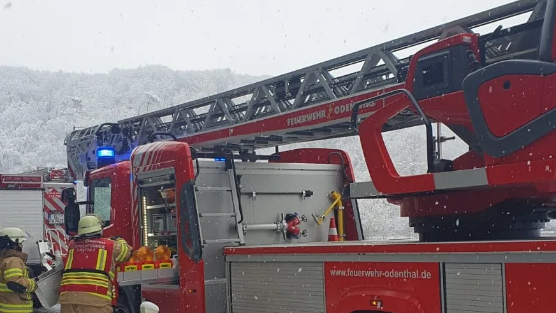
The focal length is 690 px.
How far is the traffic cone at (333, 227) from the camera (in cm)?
861.7
